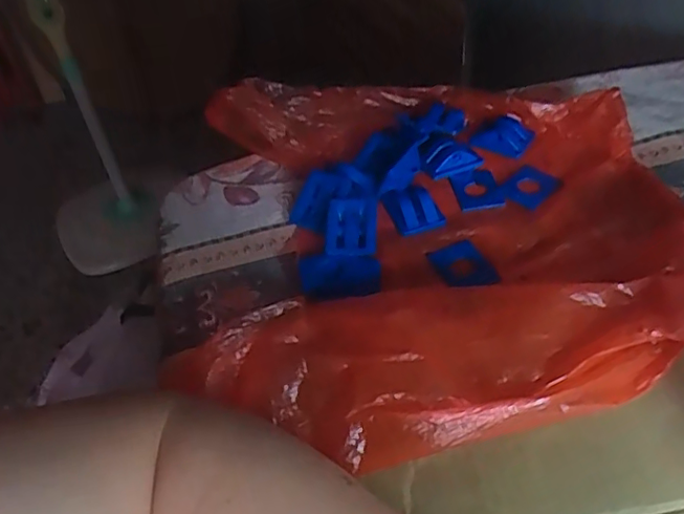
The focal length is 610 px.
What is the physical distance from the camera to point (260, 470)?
0.805 feet

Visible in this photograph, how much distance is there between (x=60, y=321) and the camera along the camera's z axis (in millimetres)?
1577

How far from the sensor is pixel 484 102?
1.734 ft

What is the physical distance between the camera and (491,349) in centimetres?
32.3

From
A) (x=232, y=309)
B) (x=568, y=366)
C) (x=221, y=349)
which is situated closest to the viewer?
(x=568, y=366)

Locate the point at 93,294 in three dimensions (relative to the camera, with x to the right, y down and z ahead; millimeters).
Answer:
(-668, 100, 1635)

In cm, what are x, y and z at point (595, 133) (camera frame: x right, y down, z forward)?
(19.7, -9.6, 47.4)

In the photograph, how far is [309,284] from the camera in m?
0.41

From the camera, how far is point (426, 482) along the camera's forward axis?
0.30m

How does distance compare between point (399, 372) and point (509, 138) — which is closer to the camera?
point (399, 372)

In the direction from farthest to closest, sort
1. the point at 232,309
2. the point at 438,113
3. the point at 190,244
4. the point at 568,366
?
the point at 438,113 > the point at 190,244 > the point at 232,309 > the point at 568,366

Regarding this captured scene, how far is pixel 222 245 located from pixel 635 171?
31.0cm

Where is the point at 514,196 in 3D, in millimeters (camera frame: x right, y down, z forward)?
(128, -45, 453)

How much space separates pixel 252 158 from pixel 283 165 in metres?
0.03

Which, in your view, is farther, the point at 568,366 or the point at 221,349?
the point at 221,349

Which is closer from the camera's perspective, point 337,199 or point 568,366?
point 568,366

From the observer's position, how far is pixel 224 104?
1.656ft

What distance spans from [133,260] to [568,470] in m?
1.56

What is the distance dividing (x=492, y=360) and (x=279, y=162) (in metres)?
0.28

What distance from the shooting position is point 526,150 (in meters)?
0.49

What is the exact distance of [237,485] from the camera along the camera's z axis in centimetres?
23.9

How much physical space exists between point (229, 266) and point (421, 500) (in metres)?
0.22

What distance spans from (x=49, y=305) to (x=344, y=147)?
4.313ft
